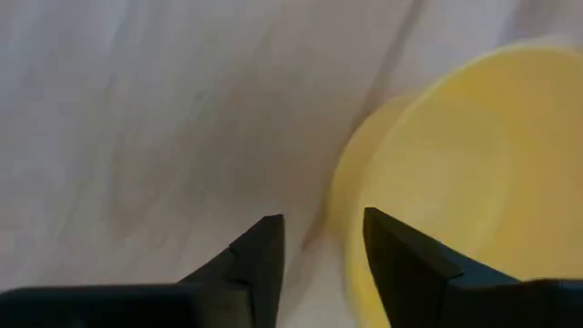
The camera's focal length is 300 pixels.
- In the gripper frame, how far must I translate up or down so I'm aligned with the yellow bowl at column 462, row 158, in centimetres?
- 1.2 cm up in the wrist view.
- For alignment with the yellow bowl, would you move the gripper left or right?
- I'd say right.
